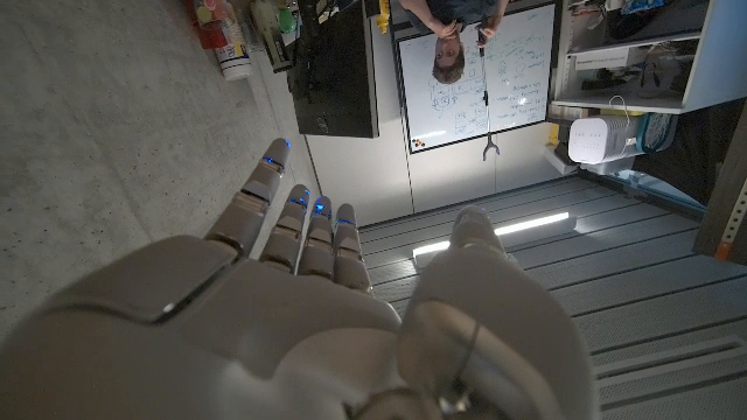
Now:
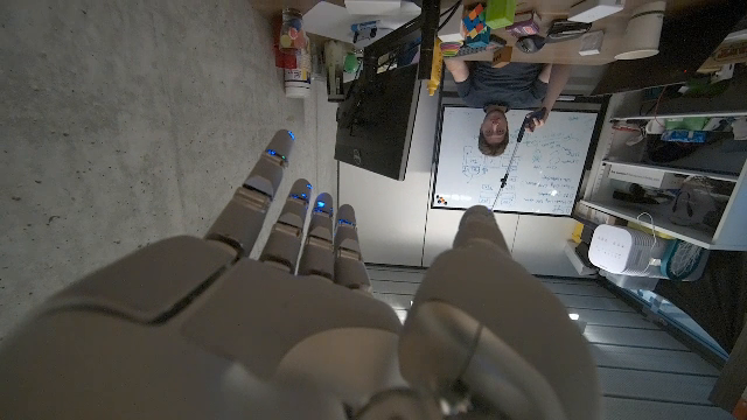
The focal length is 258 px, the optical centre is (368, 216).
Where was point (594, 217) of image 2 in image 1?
[568, 114]
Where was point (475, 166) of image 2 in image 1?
[444, 97]
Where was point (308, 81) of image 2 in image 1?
[246, 55]
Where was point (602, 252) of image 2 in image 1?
[581, 147]
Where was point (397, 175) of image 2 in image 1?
[370, 133]
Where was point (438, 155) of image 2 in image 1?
[404, 97]
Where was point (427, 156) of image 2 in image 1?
[395, 101]
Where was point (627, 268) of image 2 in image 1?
[606, 155]
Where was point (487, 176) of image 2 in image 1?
[458, 105]
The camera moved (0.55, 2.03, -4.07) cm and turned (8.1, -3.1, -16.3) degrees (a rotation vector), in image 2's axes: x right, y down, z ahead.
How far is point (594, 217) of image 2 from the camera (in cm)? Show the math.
Same point in image 1: (568, 114)
Lens distortion: small, but non-square pixels can throw off triangulation
Estimated depth ≈ 202.6 cm
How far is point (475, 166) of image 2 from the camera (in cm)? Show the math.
Same point in image 1: (444, 97)
Lens distortion: small, but non-square pixels can throw off triangulation
Estimated depth ≈ 204.3 cm
